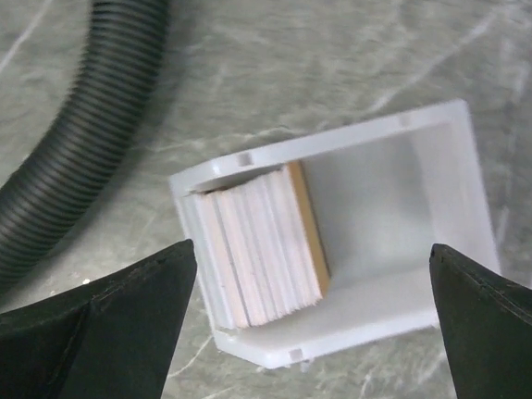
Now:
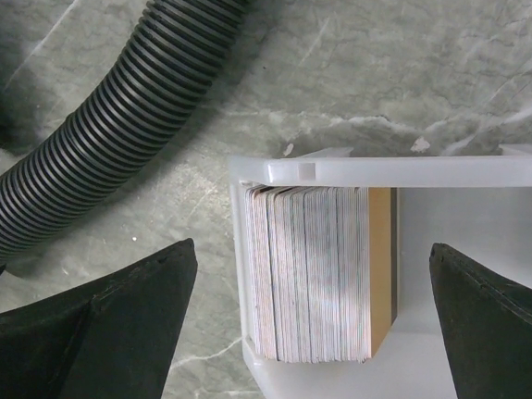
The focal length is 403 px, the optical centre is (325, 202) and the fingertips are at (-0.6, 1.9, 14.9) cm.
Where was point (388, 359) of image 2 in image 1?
[332, 304]
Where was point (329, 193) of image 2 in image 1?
[261, 180]
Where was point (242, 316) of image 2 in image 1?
[208, 309]
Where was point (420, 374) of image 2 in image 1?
[359, 302]
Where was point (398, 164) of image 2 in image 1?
[306, 139]
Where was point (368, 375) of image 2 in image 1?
[320, 315]
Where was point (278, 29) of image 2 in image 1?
[187, 76]
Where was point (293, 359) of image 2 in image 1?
[262, 321]
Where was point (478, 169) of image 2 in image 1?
[358, 131]
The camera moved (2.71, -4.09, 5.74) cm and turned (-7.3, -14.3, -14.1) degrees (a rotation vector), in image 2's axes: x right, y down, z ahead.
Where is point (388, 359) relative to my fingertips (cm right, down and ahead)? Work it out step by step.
In image 1: (332, 304)
Lens distortion: small
Corrected for the turn = (332, 304) rotated by (7.3, 14.3, 14.1) degrees = (413, 264)
Shift in y = 264 - 359 = -95 px
Pixels from centre = 264 - 202 = 62 px
Depth = (focal length · move down - pixels from centre · move ahead) / shift = (403 · (-4.09) - 62 · 5.74) / (-95) = (-1648.27 - 355.88) / (-95) = -2004.15 / (-95) = 21.1 cm
Right of the camera = (x - centre x) · depth / focal length = (388 - 325) · 21.1 / 403 = 3.3 cm
Down from the camera = (y - centre y) · depth / focal length = (359 - 202) · 21.1 / 403 = 8.2 cm
From the fingertips = (right, down, depth) - fingertips = (3.3, 8.2, 21.1) - (-0.6, 1.9, 14.9) = (3.9, 6.3, 6.2) cm
Between the fingers? no
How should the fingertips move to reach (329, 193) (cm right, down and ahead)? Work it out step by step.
In image 1: (261, 180)
Lens distortion: small
Corrected for the turn = (261, 180) rotated by (7.3, 14.3, 14.1) degrees = (375, 126)
Shift in y = 126 - 193 = -67 px
Pixels from centre = 126 - 202 = -76 px
Depth = (focal length · move down - pixels from centre · move ahead) / shift = (403 · (-4.09) - (-76) · 5.74) / (-67) = (-1648.27 - (-436.24)) / (-67) = -1212.03 / (-67) = 18.1 cm
Right of the camera = (x - centre x) · depth / focal length = (329 - 325) · 18.1 / 403 = 0.2 cm
Down from the camera = (y - centre y) · depth / focal length = (193 - 202) · 18.1 / 403 = -0.4 cm
From the fingertips = (right, down, depth) - fingertips = (0.2, -0.4, 18.1) - (-0.6, 1.9, 14.9) = (0.8, -2.3, 3.2) cm
Between the fingers? no
